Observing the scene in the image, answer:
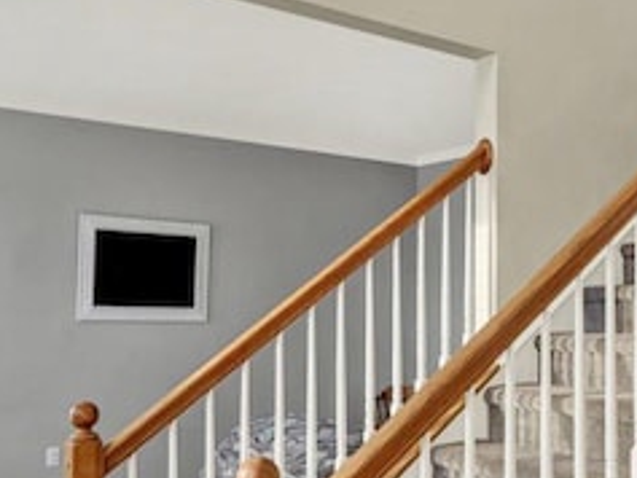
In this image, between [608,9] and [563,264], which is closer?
[563,264]

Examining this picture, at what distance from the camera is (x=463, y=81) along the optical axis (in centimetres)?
507

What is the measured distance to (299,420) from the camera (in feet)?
20.0

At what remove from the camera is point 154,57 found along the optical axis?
5.02m

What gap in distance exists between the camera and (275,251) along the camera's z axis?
7003mm

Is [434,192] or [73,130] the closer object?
[434,192]

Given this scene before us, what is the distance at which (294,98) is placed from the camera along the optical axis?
576 centimetres

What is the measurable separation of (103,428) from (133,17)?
2.96 metres

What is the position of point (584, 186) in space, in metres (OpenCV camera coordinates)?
(0.99, -0.20, 3.02)

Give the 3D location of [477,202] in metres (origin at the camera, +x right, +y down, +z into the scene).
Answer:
(0.56, -0.12, 2.88)

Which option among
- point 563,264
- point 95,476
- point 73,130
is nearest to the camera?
point 563,264

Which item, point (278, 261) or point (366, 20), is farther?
point (278, 261)

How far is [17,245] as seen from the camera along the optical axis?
608 centimetres

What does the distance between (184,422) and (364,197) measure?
2455 millimetres

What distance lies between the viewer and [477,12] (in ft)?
9.28

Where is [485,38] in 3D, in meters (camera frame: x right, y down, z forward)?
(0.57, -0.67, 2.84)

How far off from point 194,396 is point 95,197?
14.0 ft

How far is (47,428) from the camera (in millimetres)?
6065

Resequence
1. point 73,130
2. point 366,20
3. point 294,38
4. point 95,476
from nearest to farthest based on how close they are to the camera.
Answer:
point 95,476 → point 366,20 → point 294,38 → point 73,130

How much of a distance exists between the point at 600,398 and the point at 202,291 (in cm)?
457

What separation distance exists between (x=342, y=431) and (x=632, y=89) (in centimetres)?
186

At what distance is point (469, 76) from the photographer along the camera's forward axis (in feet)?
16.0

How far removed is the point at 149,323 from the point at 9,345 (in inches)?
36.1
